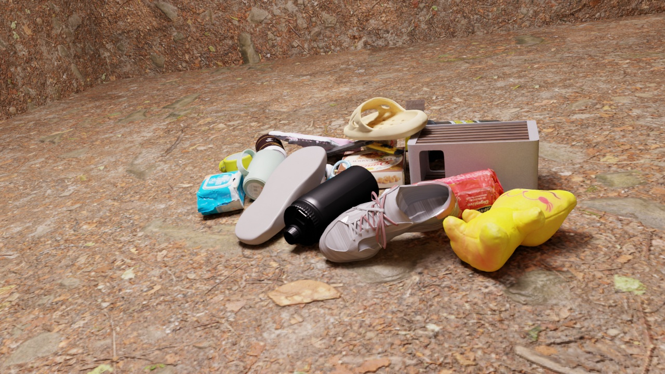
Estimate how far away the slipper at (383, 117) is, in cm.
101.9
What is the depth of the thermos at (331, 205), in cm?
86.4
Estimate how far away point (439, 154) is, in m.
1.018
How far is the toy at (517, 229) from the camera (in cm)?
71.5
